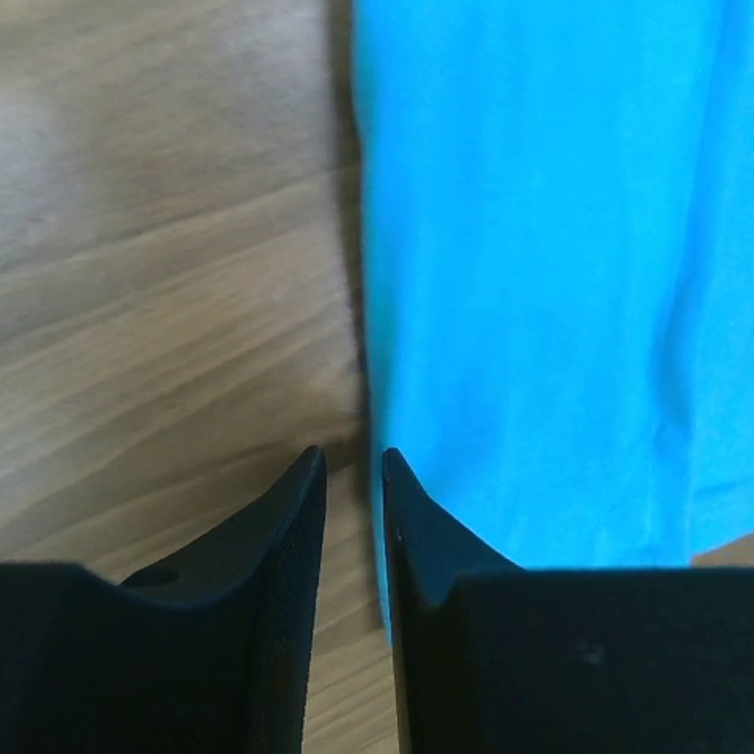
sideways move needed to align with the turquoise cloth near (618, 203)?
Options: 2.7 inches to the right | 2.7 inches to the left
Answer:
2.7 inches to the right
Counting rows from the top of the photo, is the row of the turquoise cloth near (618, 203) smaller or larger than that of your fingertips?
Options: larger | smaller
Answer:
smaller
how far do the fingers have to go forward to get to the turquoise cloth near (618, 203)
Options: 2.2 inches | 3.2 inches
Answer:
2.2 inches
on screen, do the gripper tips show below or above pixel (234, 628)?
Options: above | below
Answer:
above
